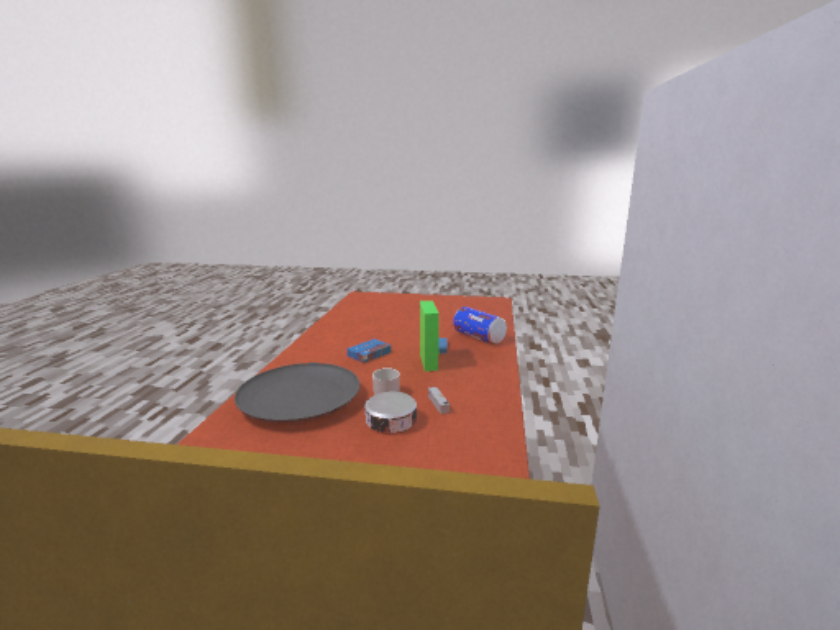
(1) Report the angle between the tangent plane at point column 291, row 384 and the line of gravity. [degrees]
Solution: 88°
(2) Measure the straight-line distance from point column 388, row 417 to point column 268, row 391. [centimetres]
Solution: 27.2 cm
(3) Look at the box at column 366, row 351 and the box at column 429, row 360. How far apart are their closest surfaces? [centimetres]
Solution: 6.7 cm
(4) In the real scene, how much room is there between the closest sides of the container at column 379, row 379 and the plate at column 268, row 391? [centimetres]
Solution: 2.4 cm
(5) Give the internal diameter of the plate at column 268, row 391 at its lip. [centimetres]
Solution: 21.5 cm
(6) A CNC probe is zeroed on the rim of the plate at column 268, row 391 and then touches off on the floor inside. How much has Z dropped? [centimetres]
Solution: 1.9 cm
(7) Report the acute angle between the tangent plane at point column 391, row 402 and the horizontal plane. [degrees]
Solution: 0°
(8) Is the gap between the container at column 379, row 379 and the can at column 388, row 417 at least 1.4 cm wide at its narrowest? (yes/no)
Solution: Yes
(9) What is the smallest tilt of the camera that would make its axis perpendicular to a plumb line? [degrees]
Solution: 18°
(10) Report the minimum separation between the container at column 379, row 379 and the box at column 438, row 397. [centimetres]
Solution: 5.4 cm
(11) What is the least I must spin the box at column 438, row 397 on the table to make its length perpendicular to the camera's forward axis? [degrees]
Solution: 72°
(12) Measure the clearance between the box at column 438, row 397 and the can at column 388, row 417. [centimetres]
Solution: 4.3 cm
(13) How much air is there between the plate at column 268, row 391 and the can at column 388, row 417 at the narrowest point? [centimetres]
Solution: 3.4 cm
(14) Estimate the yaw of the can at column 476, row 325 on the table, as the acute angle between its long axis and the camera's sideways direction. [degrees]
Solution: 49°
